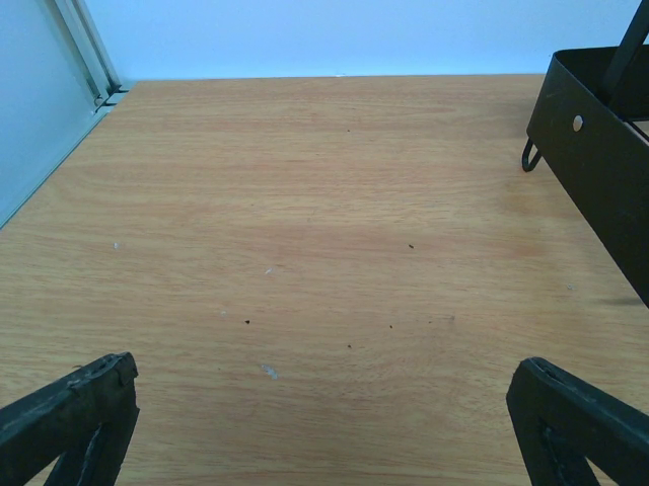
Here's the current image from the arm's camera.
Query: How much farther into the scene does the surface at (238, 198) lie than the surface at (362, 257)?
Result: 4.3 centimetres
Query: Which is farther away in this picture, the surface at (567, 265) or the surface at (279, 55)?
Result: the surface at (279, 55)
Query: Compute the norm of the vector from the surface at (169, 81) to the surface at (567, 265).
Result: 39.4 centimetres
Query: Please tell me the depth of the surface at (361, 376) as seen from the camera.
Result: 17.9 centimetres
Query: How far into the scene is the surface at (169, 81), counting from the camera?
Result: 41.0 centimetres
